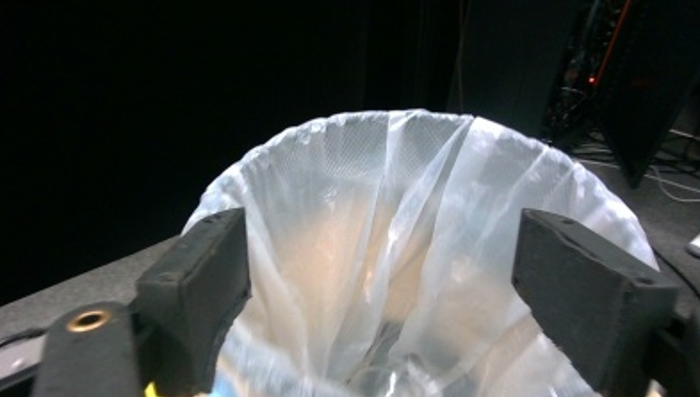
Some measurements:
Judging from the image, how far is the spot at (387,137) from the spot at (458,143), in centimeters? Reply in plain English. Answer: Roughly 5.4 cm in a straight line.
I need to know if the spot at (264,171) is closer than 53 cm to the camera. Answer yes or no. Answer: yes
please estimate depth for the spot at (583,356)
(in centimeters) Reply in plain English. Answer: That's 7.6 cm.
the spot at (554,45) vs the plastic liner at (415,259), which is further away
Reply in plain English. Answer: My answer is the spot at (554,45).
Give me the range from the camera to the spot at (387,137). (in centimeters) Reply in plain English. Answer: It's 30.2 cm away.
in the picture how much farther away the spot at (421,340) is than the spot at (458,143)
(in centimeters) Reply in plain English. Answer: Depth difference is 6.1 cm.
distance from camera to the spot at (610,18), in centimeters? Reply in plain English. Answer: That's 154.4 cm.
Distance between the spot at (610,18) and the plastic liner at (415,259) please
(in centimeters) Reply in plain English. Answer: ~173.9 cm
